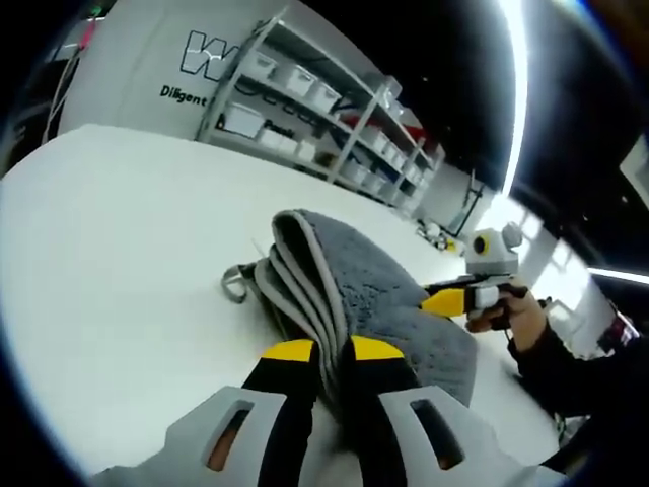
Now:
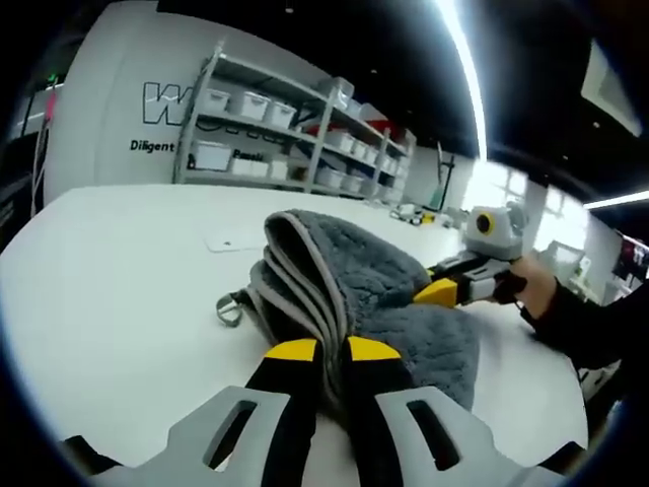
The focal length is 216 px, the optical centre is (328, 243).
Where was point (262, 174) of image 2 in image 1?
[289, 151]
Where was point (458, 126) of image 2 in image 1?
[491, 154]
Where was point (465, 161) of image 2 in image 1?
[489, 192]
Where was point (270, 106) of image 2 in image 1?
[315, 85]
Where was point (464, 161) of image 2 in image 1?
[489, 192]
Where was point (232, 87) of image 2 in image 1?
[282, 57]
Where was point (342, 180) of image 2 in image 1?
[365, 176]
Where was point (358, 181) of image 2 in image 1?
[381, 181]
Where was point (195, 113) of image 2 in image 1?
[237, 73]
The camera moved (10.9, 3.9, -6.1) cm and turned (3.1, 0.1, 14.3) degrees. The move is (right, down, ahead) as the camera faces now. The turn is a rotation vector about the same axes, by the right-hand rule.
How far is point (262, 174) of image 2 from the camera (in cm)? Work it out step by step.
Same point in image 1: (289, 151)
Lens distortion: too large to triangulate
Depth by eye ≈ 234.8 cm
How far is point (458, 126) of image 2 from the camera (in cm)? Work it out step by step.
Same point in image 1: (491, 154)
Lens distortion: too large to triangulate
Depth by eye ≈ 356.3 cm
